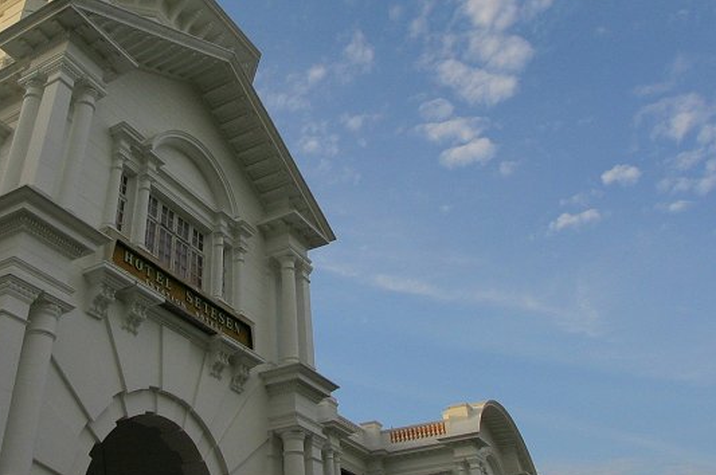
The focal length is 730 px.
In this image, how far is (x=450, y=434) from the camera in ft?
110

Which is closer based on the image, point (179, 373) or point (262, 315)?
point (179, 373)

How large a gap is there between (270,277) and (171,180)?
3924 millimetres

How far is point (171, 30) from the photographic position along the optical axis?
14906mm

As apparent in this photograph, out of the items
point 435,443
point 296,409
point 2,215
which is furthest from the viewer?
point 435,443

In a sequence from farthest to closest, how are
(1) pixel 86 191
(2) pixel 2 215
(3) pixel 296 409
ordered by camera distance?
(3) pixel 296 409 → (1) pixel 86 191 → (2) pixel 2 215

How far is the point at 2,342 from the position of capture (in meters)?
9.53

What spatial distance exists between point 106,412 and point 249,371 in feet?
13.1

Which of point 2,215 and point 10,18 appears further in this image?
point 10,18

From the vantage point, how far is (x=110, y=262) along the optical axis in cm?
1173

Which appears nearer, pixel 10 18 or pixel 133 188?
pixel 133 188

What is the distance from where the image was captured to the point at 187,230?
51.7 feet

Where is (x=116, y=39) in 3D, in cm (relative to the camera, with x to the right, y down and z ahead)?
(-499, -407, 1422)

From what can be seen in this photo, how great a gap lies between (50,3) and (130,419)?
744 centimetres

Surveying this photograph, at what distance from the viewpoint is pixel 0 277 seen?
9871 millimetres

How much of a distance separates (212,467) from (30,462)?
447cm

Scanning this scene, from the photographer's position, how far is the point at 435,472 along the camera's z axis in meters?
33.6

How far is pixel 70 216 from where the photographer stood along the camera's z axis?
10.7 m

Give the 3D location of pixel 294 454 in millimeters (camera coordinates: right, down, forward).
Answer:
(-1351, 4282, 15309)

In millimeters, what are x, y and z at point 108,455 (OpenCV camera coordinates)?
(-5029, 4307, 14724)

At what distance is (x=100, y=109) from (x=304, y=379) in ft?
22.9

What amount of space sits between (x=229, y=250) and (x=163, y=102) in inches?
145

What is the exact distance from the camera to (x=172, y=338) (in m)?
13.3
